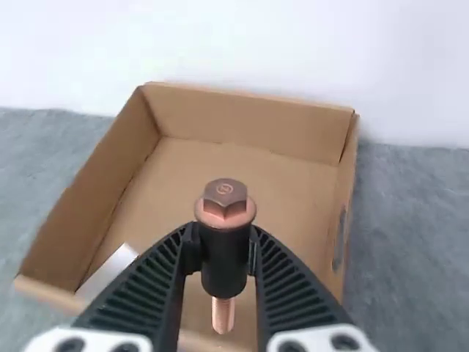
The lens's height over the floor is 26 centimeters.
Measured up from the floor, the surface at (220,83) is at 6 centimeters.
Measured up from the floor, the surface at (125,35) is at 10 centimeters.
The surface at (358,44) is 10 centimeters above the floor.
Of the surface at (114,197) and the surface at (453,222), the surface at (114,197) is higher.
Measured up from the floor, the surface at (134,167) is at 2 centimeters.
